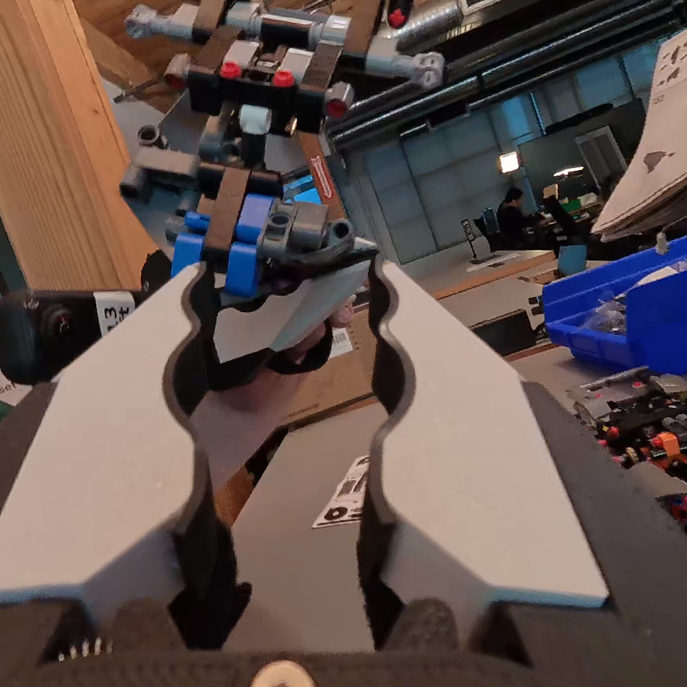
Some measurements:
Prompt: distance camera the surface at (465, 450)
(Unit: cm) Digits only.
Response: 8.3

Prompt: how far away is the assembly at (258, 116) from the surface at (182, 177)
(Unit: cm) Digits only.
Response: 2.8

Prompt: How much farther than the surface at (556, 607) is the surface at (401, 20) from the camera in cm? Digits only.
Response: 10.8

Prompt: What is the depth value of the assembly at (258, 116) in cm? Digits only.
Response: 15.5

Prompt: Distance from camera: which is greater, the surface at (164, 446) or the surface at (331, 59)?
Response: surface at (331, 59)

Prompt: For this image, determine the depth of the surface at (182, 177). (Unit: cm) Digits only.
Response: 15.0

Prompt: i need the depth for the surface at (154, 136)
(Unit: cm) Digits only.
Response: 15.3

